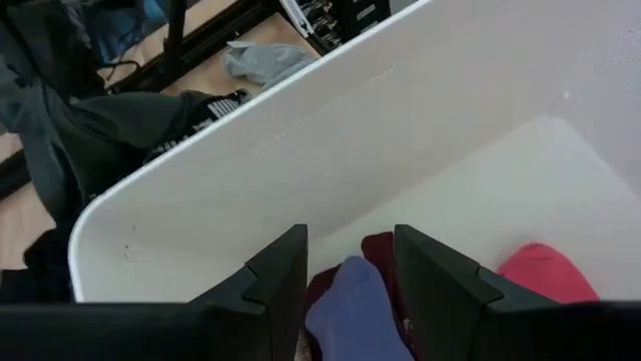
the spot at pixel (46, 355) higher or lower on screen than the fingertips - Lower
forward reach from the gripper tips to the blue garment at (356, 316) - 10.2 cm
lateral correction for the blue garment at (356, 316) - Right
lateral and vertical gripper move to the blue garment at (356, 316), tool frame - Right: 1.4 cm; down: 12.5 cm
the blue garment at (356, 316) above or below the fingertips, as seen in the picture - Below
